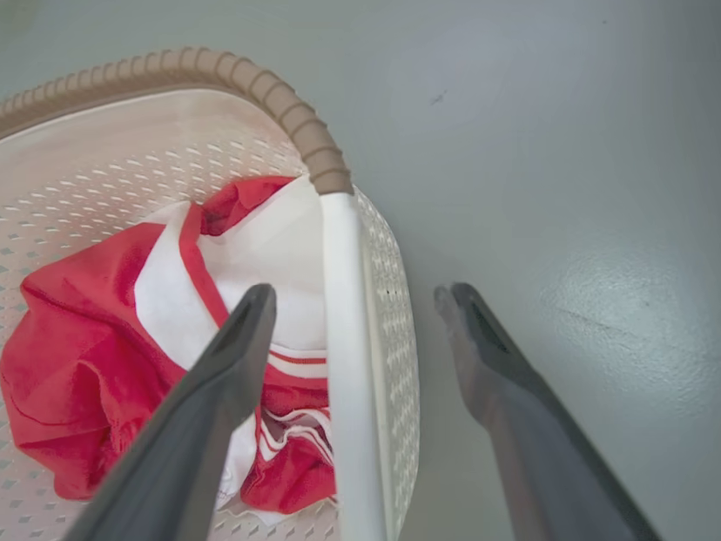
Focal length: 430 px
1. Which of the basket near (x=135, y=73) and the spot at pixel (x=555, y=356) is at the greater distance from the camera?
The spot at pixel (x=555, y=356).
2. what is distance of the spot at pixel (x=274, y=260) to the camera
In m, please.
0.213 m.
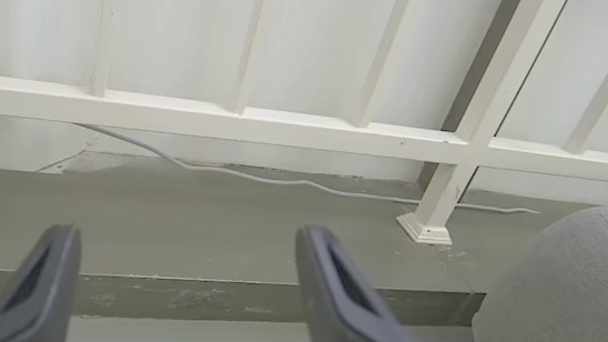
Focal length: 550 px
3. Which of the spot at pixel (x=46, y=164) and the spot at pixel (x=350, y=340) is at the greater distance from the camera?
The spot at pixel (x=46, y=164).
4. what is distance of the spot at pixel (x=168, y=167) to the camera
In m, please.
0.941 m.
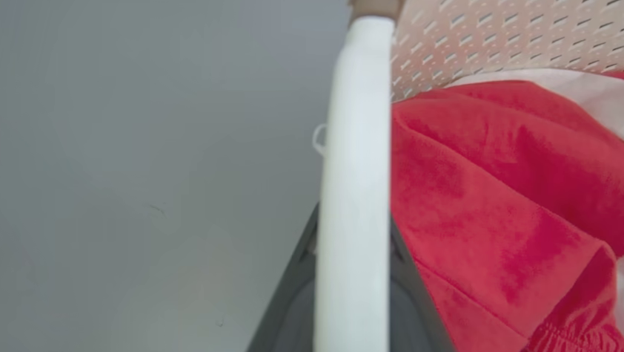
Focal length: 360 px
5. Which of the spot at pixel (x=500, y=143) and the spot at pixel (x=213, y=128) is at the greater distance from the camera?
The spot at pixel (x=213, y=128).
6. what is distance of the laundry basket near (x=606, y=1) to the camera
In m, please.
0.138 m.
